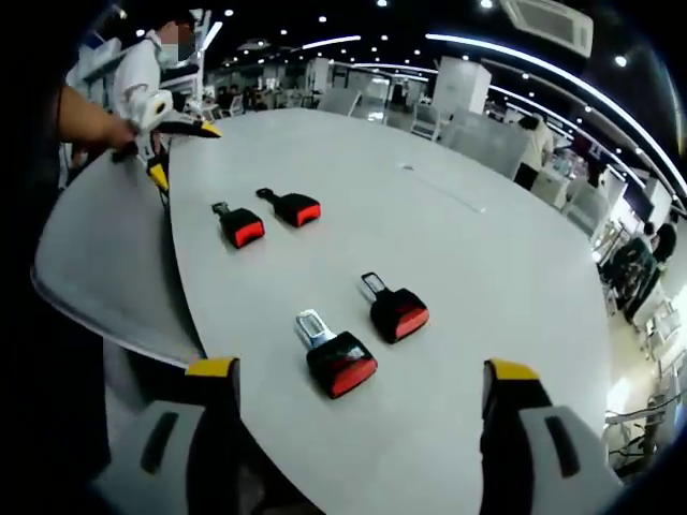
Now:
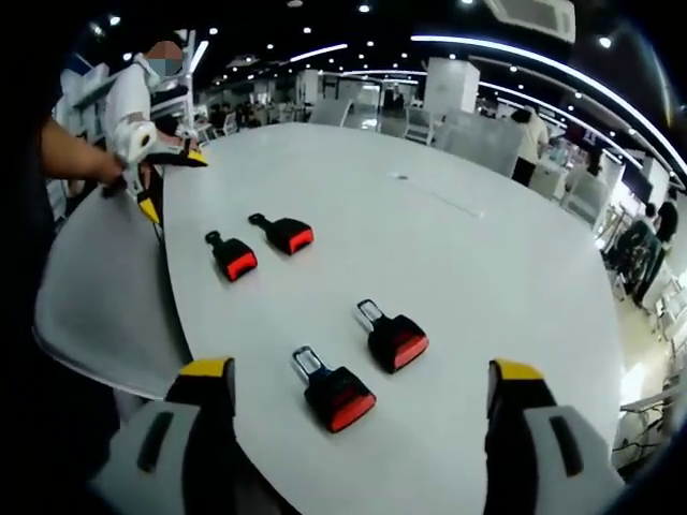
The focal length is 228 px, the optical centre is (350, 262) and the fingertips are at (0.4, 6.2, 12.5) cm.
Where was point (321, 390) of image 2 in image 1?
[323, 355]
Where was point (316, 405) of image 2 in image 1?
[317, 369]
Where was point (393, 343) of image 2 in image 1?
[395, 314]
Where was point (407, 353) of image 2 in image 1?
[408, 324]
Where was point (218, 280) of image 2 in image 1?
[224, 247]
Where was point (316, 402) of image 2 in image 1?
[317, 367]
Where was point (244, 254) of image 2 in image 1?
[252, 223]
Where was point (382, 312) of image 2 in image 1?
[385, 285]
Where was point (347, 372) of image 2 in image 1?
[350, 337]
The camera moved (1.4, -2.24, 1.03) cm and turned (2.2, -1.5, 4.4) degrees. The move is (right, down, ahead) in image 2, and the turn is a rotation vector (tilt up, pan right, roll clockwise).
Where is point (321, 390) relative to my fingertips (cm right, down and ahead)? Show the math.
In image 1: (323, 355)
Lens distortion: too large to triangulate
Depth ≈ 17.0 cm
Right of the camera ≈ -2.5 cm
Down from the camera ≈ 10.9 cm
From the fingertips = (right, down, depth) − fingertips = (-2.5, 10.9, 17.0) − (0.4, 6.2, 12.5) = (-2.9, 4.7, 4.5) cm
Between the fingers? no
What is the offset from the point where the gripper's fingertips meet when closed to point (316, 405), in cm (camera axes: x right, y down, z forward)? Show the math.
In image 1: (317, 369)
Lens distortion: too large to triangulate
Depth ≈ 16.4 cm
Right of the camera ≈ -3.0 cm
Down from the camera ≈ 12.0 cm
From the fingertips = (right, down, depth) − fingertips = (-3.0, 12.0, 16.4) − (0.4, 6.2, 12.5) = (-3.4, 5.8, 3.9) cm
Between the fingers? no
